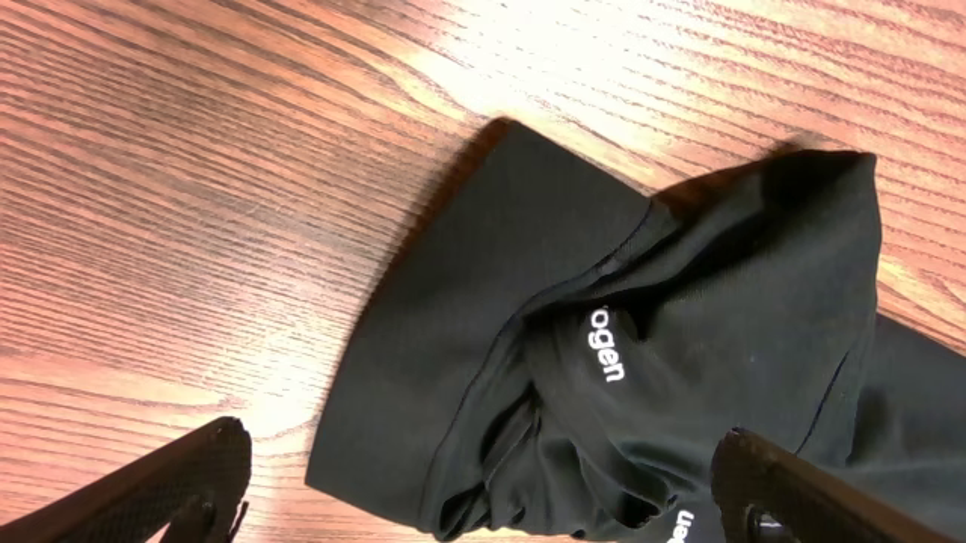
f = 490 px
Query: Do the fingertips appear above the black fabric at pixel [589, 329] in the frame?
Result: no
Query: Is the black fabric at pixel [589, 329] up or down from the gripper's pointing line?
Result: down
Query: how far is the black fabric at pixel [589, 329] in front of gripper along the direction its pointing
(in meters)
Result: about 0.087 m
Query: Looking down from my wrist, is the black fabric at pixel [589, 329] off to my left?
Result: no
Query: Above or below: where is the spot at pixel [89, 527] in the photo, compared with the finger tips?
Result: below
